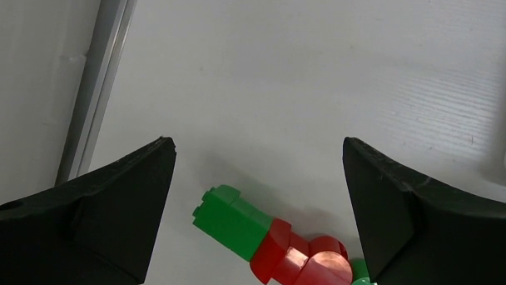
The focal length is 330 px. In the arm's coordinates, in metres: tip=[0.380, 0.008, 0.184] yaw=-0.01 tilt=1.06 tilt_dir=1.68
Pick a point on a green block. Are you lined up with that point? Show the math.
Green block: at (226, 217)
Where the gripper would land if lowered vertically: (302, 151)
Offset right in the picture ≈ -0.058 m
Offset up in the picture ≈ -0.054 m
Picture right, in the arm's axes = (cos(yaw), sin(yaw)) = (cos(-0.01), sin(-0.01)) = (1.000, -0.010)
Picture up, in the arm's axes = (-sin(yaw), cos(yaw)) = (0.010, 1.000)
Move = offset right · picture right + offset up · picture up = -0.058 · (1.000, -0.010) + (-0.054) · (0.010, 1.000) = (-0.059, -0.053) m
Goal = tip + move = (0.380, 0.008) + (-0.059, -0.053) = (0.321, -0.045) m
Length of the move = √((-0.059)² + (-0.053)²) = 0.079 m
Lined up (within 0.02 m)? 0.079 ≥ 0.02, so no
